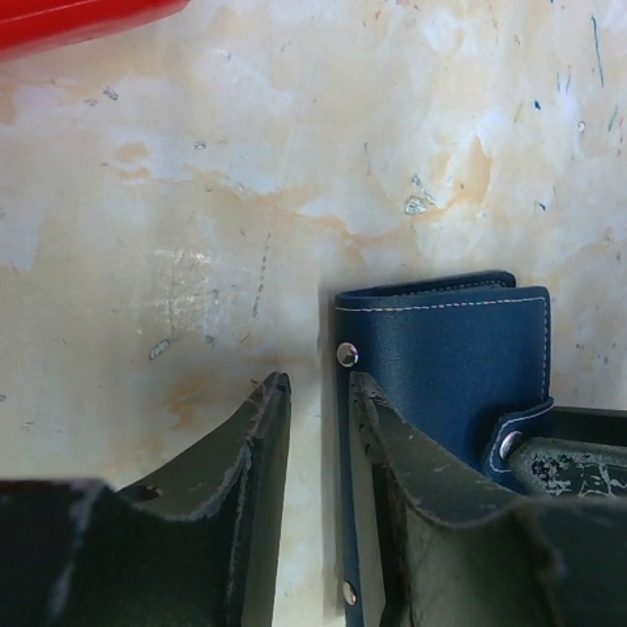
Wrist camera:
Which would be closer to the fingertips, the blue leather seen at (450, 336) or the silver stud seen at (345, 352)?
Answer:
the silver stud
